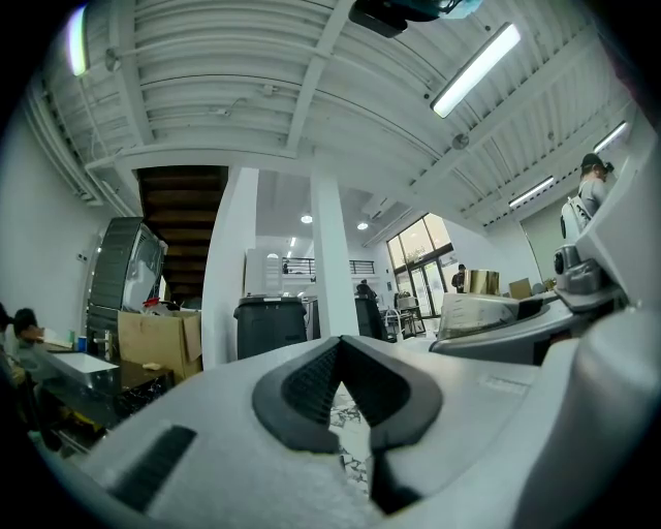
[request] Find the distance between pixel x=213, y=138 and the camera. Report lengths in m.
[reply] Its depth is about 1.05 metres.
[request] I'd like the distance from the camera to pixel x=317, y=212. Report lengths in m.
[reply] Roughly 1.29 metres from the viewpoint.
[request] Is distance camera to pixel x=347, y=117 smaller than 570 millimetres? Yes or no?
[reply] No
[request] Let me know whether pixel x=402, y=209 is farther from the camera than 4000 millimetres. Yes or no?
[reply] Yes
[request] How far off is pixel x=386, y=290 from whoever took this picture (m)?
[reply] Depth: 6.65 metres.
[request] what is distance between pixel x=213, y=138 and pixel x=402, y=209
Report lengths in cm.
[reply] They're about 597 centimetres apart.
